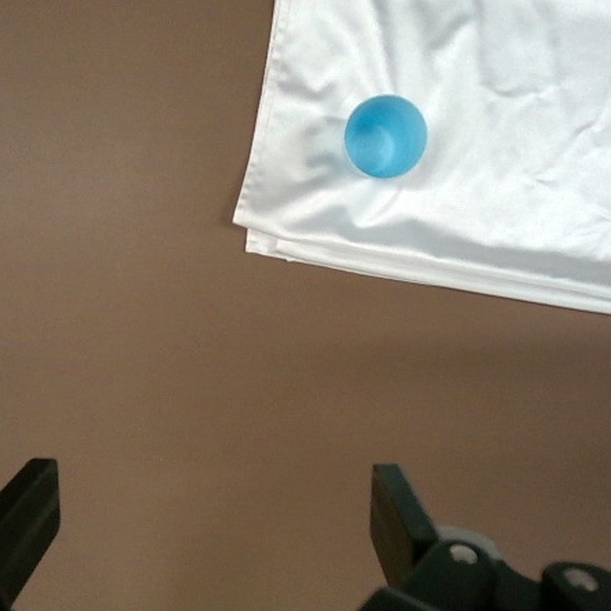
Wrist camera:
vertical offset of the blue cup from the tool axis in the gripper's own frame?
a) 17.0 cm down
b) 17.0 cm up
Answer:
b
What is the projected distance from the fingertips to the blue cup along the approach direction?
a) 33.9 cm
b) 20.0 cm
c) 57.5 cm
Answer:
a
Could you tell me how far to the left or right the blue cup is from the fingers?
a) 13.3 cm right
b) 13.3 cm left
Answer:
a
